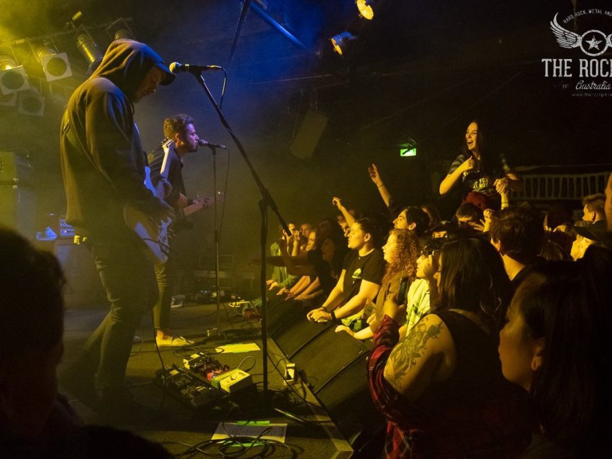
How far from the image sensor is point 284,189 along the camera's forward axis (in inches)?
346

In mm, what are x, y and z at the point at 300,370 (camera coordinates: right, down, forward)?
(-42, 1117, 3316)

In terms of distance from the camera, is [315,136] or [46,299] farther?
[315,136]

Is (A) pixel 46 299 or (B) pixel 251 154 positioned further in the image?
(B) pixel 251 154

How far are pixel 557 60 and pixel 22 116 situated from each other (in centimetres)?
856

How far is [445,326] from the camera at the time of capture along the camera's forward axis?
1.51 metres

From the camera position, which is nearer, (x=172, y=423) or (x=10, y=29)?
(x=172, y=423)

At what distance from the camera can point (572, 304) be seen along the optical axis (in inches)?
39.4

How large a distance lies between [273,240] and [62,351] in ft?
27.1

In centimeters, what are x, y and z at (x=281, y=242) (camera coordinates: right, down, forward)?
(-37, 19, 640)

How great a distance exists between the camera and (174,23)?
18.6 ft

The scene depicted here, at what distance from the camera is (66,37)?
592 cm

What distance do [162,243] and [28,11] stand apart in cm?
457

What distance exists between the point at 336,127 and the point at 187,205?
4.14 metres

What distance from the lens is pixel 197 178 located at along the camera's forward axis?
8.80 meters

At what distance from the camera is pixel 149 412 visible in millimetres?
2638

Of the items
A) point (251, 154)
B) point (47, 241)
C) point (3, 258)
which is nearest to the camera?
point (3, 258)

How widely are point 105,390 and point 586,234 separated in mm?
2746

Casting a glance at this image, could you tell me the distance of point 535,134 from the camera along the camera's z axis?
6514 mm

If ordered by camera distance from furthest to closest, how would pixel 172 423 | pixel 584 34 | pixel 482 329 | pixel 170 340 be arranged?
pixel 584 34 > pixel 170 340 > pixel 172 423 > pixel 482 329

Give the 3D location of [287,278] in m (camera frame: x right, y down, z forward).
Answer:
(-0.28, 0.77, 6.60)

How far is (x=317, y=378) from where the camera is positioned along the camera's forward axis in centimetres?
298

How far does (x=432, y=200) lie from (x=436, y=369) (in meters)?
6.09
